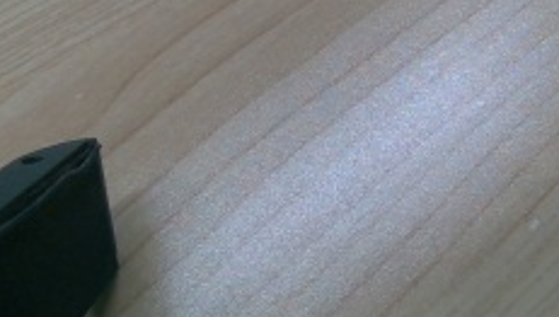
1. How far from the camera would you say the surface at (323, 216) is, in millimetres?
approximately 99 millimetres
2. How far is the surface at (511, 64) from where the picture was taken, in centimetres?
approximately 10.8 centimetres
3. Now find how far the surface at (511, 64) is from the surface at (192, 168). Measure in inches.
approximately 2.8 inches
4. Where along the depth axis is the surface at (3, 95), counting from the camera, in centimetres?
approximately 11.6 centimetres
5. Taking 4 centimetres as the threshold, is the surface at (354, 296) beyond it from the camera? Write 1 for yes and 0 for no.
1
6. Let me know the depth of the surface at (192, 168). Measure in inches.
approximately 4.1 inches
